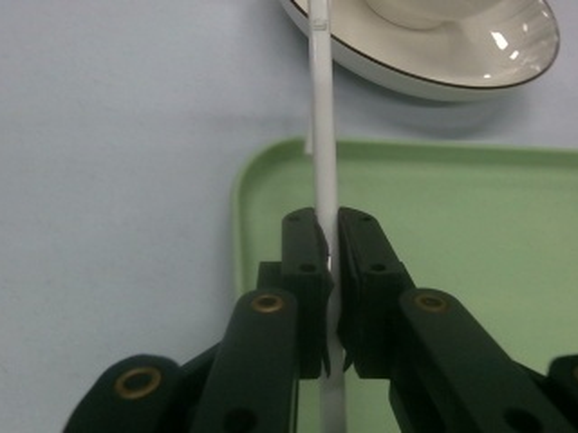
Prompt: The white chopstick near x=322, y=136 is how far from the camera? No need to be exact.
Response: About 11cm.

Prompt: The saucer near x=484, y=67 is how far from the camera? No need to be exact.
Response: About 24cm.

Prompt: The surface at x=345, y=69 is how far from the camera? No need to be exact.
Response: About 22cm.

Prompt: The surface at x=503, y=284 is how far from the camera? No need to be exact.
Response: About 16cm.

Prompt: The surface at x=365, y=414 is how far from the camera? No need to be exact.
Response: About 13cm.

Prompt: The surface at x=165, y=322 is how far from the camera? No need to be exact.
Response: About 13cm.

